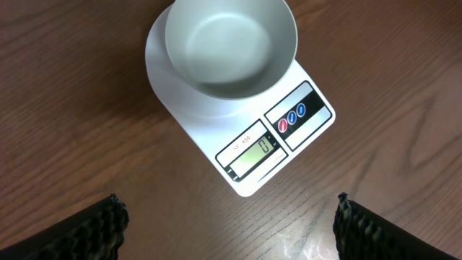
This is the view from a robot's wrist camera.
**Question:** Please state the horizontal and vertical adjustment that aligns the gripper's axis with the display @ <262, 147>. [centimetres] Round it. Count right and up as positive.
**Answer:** (+3, -6)

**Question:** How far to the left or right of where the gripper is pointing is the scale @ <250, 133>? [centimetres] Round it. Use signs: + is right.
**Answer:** +2

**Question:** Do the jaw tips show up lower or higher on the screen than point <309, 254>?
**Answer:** higher

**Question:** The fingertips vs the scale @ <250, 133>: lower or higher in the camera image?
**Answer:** lower

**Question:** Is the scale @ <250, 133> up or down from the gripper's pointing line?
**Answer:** down

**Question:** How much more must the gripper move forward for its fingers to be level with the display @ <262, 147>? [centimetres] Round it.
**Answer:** 16

